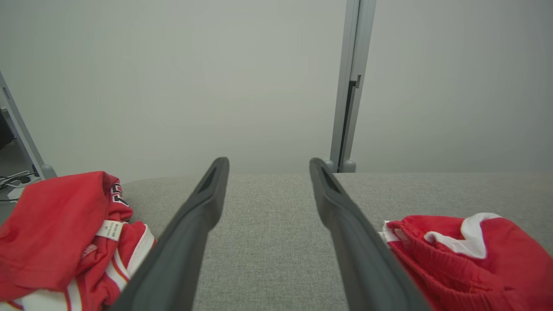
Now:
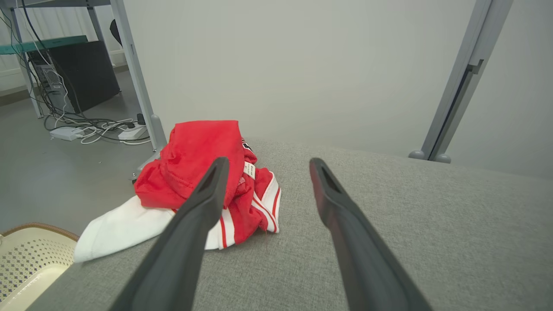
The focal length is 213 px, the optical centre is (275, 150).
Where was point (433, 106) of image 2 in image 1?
[330, 119]
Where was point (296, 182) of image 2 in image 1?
hidden
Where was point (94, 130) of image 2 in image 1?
out of view
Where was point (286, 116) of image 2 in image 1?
[199, 147]
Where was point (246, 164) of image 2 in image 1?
[107, 224]
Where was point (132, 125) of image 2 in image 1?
[26, 179]
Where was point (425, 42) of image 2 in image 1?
[311, 65]
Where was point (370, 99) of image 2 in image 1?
[276, 120]
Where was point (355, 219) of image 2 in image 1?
on the gripper
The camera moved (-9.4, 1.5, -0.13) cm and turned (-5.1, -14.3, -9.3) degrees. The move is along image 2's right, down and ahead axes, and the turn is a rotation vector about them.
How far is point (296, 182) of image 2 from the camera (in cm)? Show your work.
In image 1: hidden, so can't triangulate
Estimated depth ≈ 30.5 cm
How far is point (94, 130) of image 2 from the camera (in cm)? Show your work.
In image 1: out of view, so can't triangulate
Estimated depth ≈ 124.8 cm
